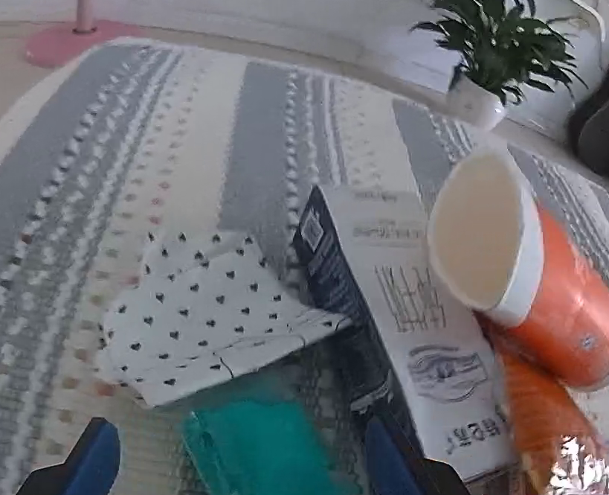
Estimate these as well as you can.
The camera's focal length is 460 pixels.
<question>Along the viewing direction, how far away is pixel 406,270?</question>
<answer>About 17.7 cm.</answer>
<question>What's the straight distance from pixel 553,478 over to pixel 406,270?</question>
<answer>About 9.5 cm.</answer>
<question>From the camera's viewpoint, is pixel 303,58 closer in than pixel 238,91? (Y/N)</question>
<answer>N.</answer>
